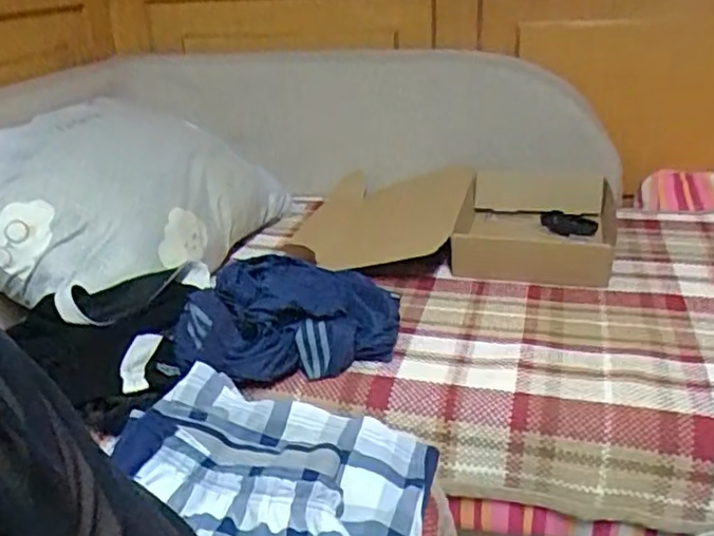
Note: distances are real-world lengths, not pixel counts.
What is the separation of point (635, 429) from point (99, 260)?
79.5cm

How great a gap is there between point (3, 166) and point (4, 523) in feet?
3.229

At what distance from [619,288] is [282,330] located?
0.596 metres

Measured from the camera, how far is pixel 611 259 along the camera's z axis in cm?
114.4

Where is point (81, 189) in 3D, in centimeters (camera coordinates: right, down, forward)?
(-45.2, -12.9, 110.2)

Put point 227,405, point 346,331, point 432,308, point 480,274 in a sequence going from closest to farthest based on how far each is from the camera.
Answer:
point 227,405 → point 346,331 → point 432,308 → point 480,274

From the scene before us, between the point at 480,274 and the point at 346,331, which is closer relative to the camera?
the point at 346,331

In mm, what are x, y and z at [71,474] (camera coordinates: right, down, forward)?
(-100, 72, 234)

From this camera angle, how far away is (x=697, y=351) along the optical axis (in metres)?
0.941

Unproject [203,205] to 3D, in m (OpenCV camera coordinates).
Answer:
(-0.280, -0.114, 1.221)

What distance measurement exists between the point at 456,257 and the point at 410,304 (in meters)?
0.175

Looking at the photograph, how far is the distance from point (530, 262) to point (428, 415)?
1.420ft

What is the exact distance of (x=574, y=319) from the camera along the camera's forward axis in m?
1.037

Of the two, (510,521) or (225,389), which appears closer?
(225,389)

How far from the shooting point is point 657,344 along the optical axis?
96.9cm

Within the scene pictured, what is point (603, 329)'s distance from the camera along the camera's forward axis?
1010 millimetres

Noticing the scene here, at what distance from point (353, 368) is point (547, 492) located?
0.299m

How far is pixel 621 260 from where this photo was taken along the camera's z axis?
3.943 ft

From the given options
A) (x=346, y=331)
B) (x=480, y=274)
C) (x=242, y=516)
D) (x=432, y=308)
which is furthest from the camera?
(x=480, y=274)

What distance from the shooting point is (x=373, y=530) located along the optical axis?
578 mm

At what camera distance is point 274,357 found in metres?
0.918

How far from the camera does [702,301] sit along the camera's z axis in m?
1.067
